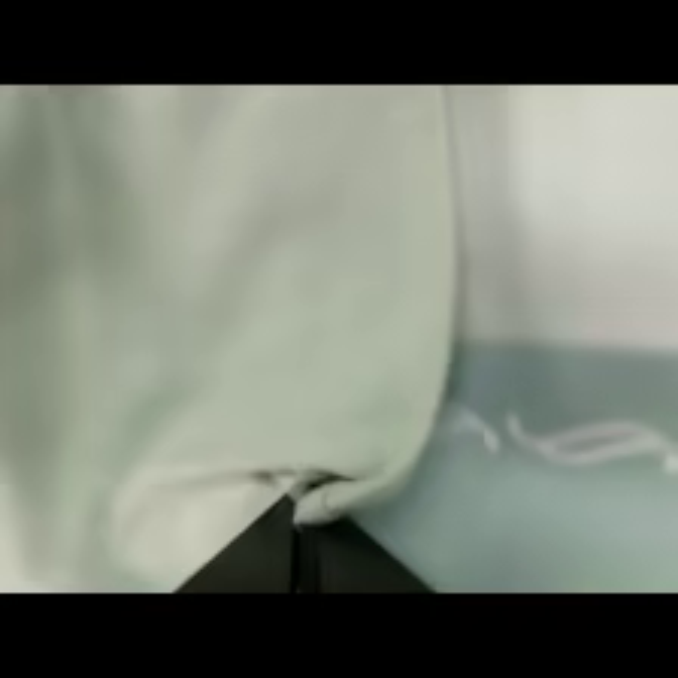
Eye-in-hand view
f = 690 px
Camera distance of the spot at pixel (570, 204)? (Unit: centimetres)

About 13.4 cm

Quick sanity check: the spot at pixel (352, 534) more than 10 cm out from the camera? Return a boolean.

True

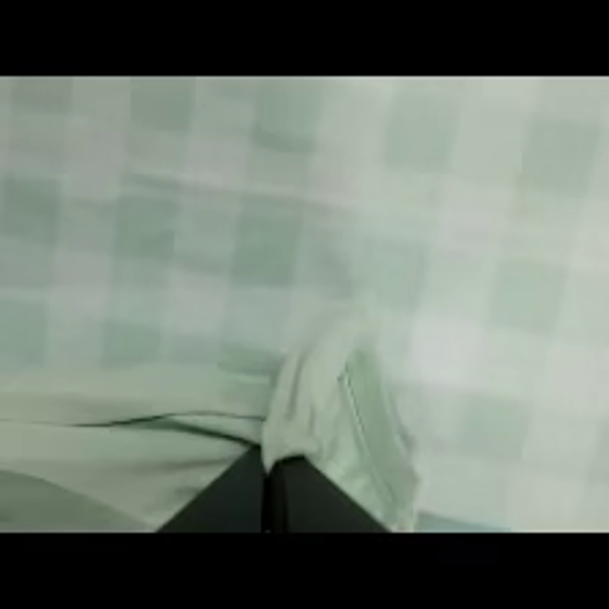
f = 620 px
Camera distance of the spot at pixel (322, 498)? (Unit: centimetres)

About 14.9 cm

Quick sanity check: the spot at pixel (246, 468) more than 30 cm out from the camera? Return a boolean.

False

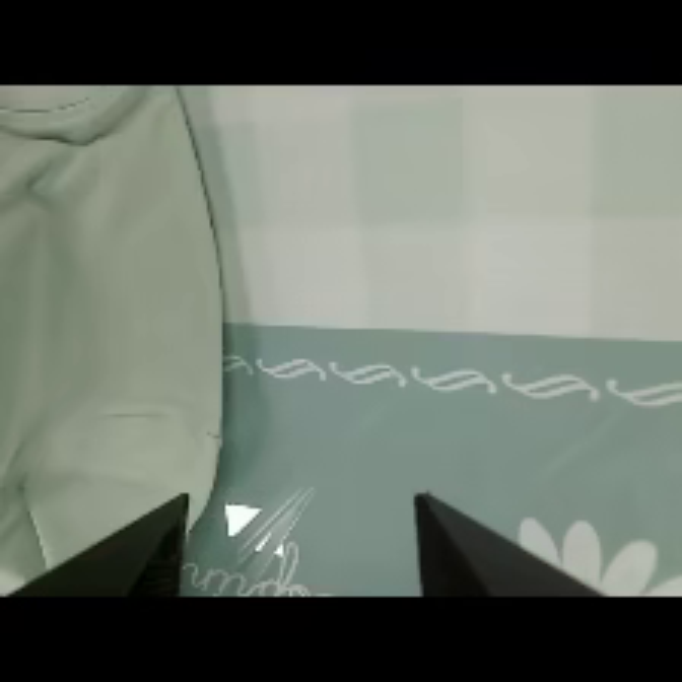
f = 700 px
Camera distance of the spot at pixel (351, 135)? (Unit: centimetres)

About 25.8 cm

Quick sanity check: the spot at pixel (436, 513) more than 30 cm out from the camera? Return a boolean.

False

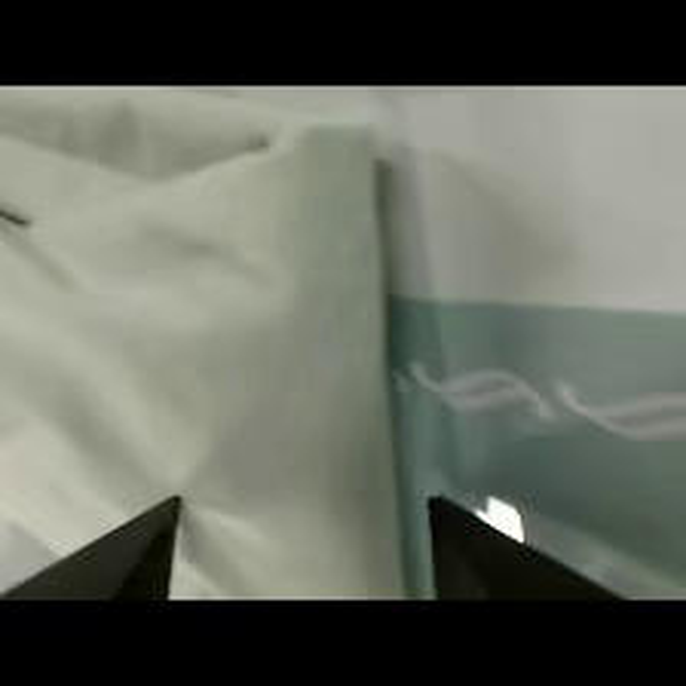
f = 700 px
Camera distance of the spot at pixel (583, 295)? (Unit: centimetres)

About 12.9 cm

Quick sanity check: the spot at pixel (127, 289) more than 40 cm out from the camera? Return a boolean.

False

